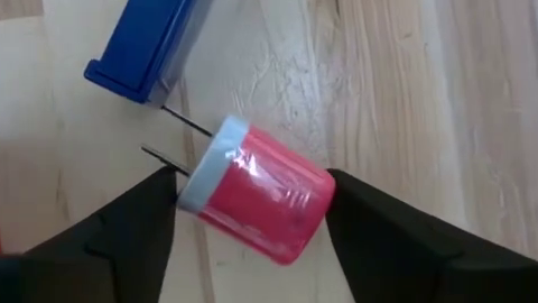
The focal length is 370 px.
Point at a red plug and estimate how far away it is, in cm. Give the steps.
Location: (258, 190)
Endpoints: (202, 158), (319, 225)
Span in the image = sqrt((319 - 202)^2 + (225 - 158)^2) = 135 px
Physical span ≈ 3.2 cm
Distance = focal length * physical span / span in the image = 370 * 3.2 / 135 = 8.8 cm
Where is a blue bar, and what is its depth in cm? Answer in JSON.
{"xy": [168, 10], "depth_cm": 8.7}
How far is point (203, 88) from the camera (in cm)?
12.1
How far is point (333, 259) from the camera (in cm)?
12.0
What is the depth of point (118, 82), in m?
0.09
